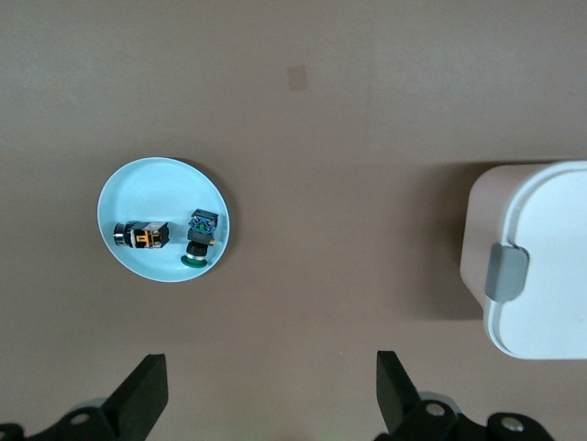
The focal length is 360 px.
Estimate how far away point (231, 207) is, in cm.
51.5
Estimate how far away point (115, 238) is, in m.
0.491
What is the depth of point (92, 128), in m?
0.479
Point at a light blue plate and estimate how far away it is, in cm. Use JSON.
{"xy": [151, 188], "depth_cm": 50.4}
